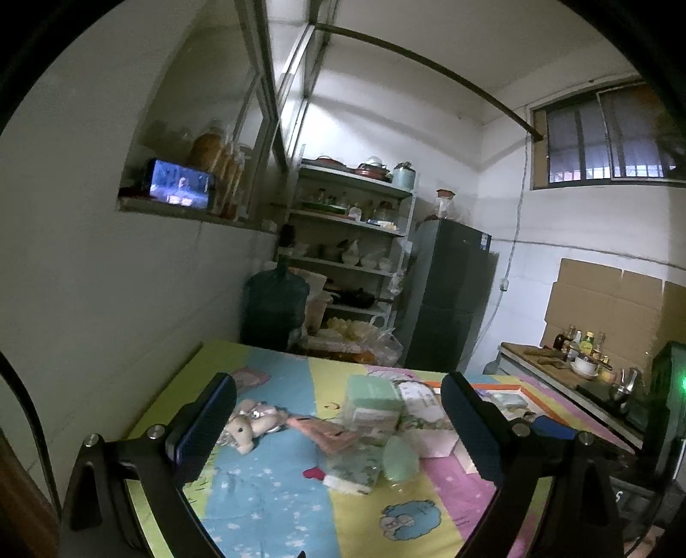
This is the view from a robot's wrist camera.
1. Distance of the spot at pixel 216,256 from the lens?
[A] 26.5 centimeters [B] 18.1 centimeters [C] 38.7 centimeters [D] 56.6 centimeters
D
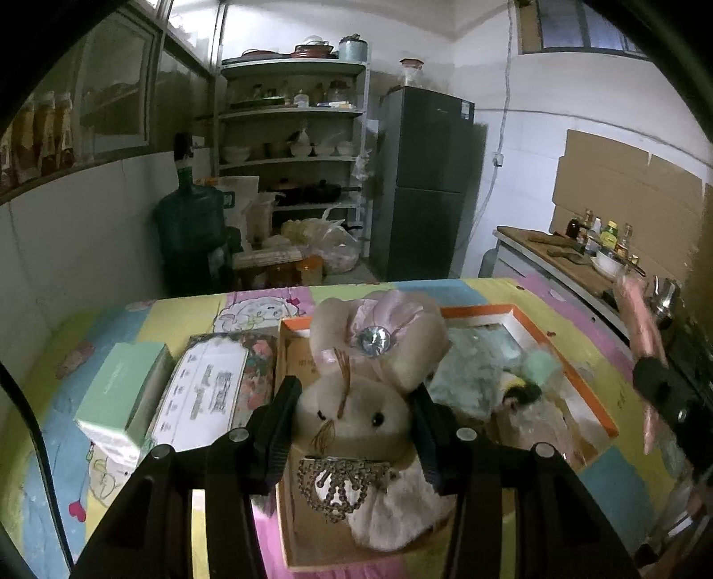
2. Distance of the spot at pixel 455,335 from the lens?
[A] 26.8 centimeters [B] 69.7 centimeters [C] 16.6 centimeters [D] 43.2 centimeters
A
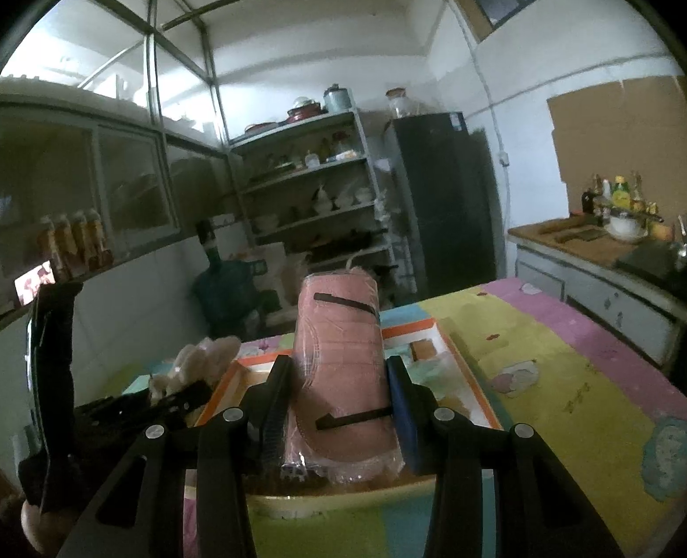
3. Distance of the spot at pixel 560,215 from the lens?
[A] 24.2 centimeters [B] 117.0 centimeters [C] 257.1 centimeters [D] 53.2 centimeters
B
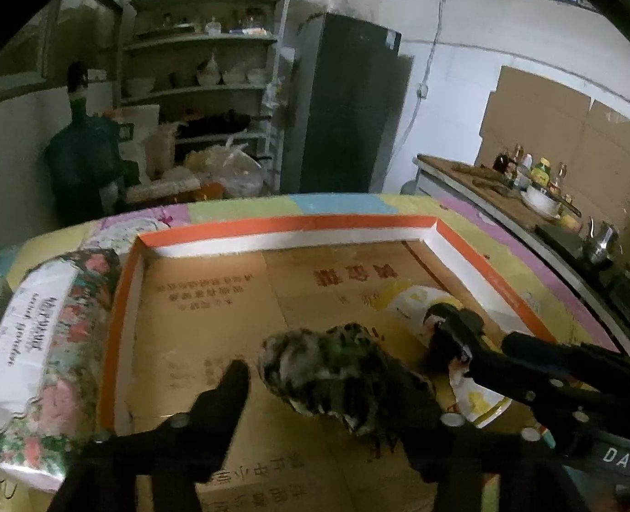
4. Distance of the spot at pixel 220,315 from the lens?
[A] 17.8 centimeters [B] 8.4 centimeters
A
